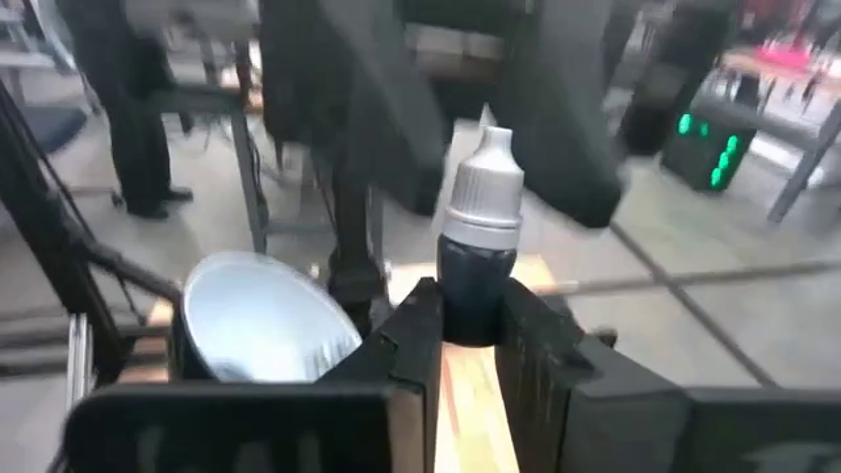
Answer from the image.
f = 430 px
what depth is the white cap @ <482, 217> at
I need it in cm. Just the number.
9.1
Longest visible extent of the white cap @ <482, 217>? I need it in cm. Just the number.
2.7
The white cap @ <482, 217> width? I need it in cm. Just the number.
1.5
